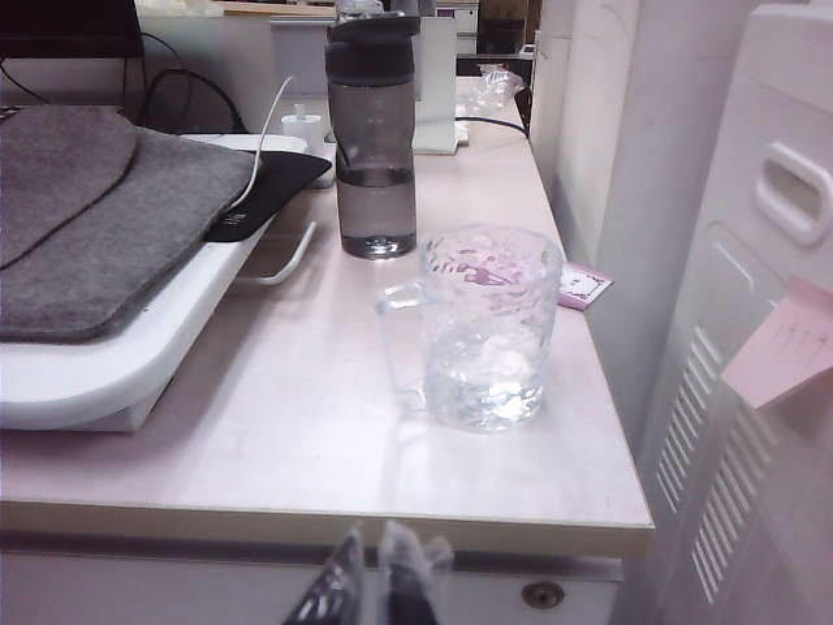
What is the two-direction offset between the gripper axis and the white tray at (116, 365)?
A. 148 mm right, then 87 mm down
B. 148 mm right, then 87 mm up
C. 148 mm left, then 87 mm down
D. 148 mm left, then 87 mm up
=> C
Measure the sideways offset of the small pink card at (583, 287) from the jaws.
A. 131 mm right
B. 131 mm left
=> A
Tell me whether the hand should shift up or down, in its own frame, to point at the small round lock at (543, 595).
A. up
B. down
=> B
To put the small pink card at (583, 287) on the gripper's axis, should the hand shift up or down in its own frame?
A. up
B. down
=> B
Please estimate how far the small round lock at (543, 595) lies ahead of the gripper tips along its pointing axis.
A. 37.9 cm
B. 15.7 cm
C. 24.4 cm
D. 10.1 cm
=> B
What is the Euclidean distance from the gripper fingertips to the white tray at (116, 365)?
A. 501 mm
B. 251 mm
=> B
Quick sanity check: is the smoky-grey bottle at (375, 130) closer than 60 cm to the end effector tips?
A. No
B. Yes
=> B
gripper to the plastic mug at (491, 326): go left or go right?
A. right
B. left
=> A
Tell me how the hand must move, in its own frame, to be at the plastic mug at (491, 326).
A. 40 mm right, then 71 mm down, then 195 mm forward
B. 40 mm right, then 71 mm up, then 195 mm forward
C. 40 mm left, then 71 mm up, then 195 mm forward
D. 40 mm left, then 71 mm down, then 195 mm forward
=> A
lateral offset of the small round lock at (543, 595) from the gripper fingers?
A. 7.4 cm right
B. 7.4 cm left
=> A
